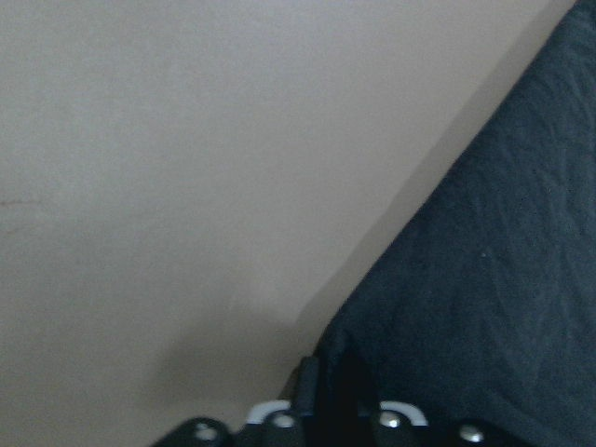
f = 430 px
depth reading for the spot at pixel (16,70) = 13.5cm
estimated 3D distance, the spot at pixel (264,182) to the spot at pixel (244,228) = 1.9cm
estimated 3D distance, the spot at pixel (385,324) to the spot at pixel (436,56) = 11.5cm
the spot at pixel (385,324) depth from viewpoint = 17.8cm
the spot at pixel (436,56) observed depth = 18.5cm
the spot at pixel (264,182) distance to camera = 16.3cm
the spot at pixel (480,399) observed depth = 16.6cm
